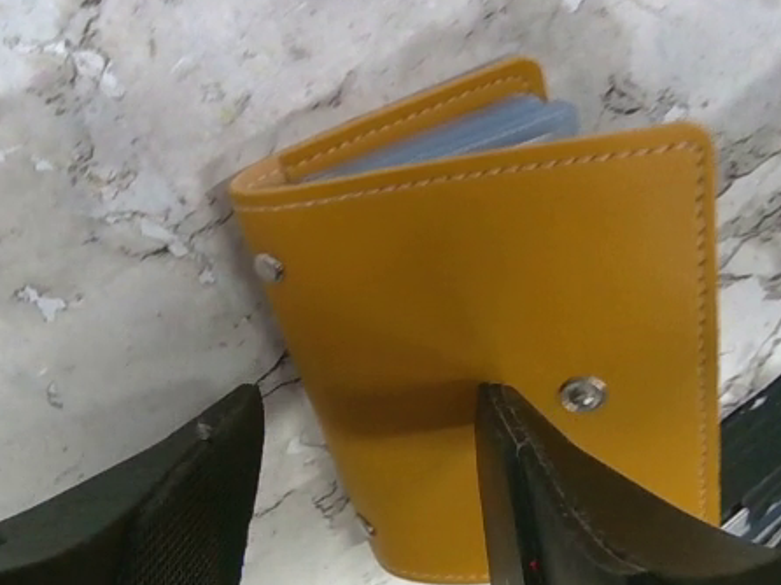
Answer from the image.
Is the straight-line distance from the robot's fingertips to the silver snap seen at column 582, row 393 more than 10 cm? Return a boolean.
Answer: False
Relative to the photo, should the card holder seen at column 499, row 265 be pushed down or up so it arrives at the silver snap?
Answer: down
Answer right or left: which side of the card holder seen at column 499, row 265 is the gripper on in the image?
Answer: left
